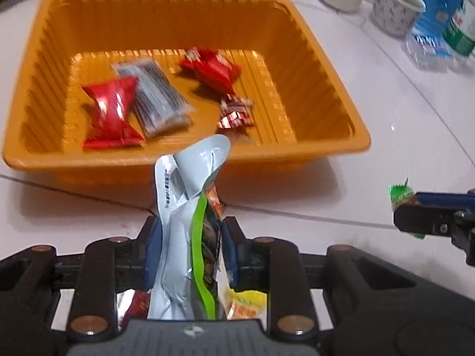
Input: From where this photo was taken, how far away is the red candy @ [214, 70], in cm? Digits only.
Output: 33.4
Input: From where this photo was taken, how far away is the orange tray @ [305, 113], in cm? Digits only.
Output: 32.6
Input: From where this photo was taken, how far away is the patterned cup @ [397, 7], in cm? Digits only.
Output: 45.9
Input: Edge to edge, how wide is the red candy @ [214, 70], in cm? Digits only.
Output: 3.5
